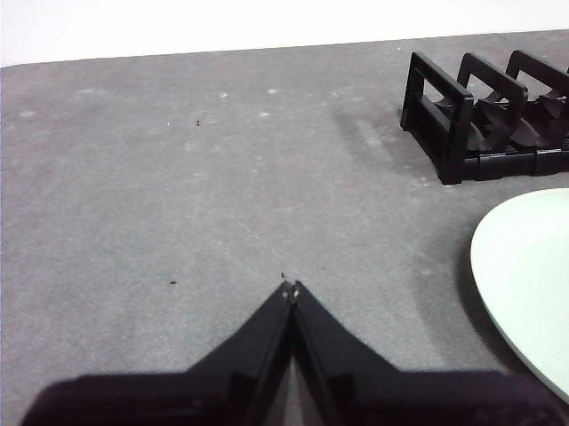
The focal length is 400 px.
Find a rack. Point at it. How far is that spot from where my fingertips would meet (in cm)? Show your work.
Where the fingertips would meet: pixel (291, 294), depth ≈ 13.3 cm
Rack: pixel (480, 116), depth ≈ 38.1 cm
Forward = object depth − fingertip depth = 38.1 − 13.3 = 24.8 cm
Right of the fingertips ≈ 17.8 cm
Down from the fingertips ≈ -11.8 cm
Straight-line distance = √(forward² + right² + down²) = √(24.8² + 17.8² + (-11.8)²) = 32.7 cm
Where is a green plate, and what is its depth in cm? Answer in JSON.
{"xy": [529, 280], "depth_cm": 25.0}
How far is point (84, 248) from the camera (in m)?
0.289
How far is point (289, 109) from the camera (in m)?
0.474
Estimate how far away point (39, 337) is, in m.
0.232
